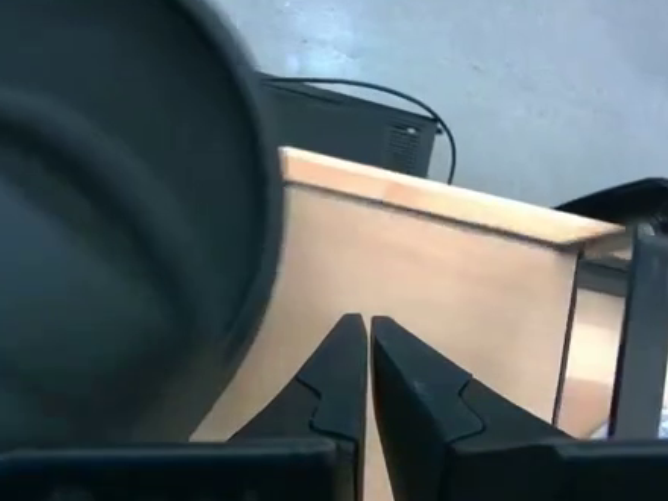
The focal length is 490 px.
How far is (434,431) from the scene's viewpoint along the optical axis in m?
0.066

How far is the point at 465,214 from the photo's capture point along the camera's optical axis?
11.13 inches

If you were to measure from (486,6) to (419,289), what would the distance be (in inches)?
40.05

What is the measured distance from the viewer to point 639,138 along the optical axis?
3.534 ft

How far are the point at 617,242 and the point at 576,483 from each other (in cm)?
29.2

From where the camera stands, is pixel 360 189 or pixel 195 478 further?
pixel 360 189

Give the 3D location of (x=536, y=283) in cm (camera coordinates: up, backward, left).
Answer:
(-1.9, -29.7, -12.1)

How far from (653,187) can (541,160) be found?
2.688ft

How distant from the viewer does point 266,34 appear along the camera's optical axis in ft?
3.343

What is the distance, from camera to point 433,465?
6.7cm

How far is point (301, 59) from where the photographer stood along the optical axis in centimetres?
102.0

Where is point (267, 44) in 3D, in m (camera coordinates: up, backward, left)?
(0.422, -1.015, 0.136)

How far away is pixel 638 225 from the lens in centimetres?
28.7

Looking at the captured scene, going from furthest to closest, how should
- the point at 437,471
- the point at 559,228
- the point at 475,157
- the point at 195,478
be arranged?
the point at 475,157, the point at 559,228, the point at 437,471, the point at 195,478

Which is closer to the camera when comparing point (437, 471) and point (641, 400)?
point (437, 471)

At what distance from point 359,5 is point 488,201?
921mm

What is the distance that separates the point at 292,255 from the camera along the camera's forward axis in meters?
0.284

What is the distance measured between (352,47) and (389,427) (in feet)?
3.461

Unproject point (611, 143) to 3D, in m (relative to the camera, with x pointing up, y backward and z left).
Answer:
(0.232, -1.071, -0.600)

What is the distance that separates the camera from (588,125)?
3.521ft

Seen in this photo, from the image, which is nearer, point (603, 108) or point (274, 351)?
point (274, 351)

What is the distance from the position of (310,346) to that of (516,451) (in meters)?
0.238

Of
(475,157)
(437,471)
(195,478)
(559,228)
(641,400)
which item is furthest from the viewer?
(475,157)
